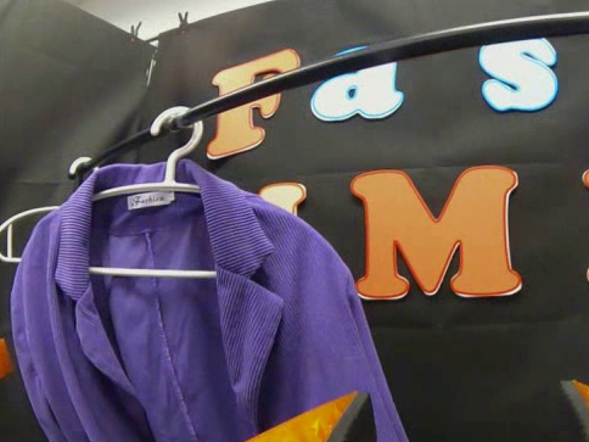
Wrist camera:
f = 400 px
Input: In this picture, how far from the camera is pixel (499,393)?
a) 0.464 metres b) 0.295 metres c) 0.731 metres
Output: c
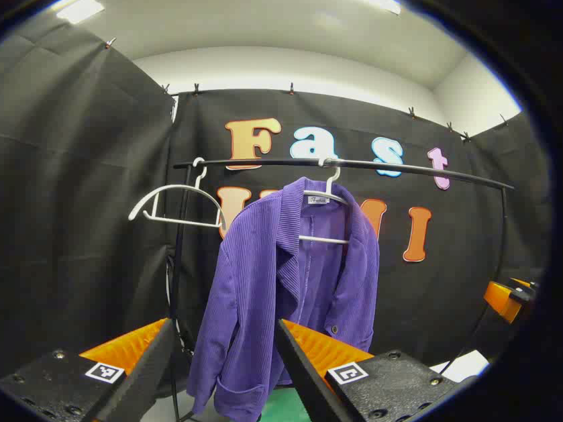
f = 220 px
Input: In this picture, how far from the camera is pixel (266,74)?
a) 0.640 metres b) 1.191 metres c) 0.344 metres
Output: b
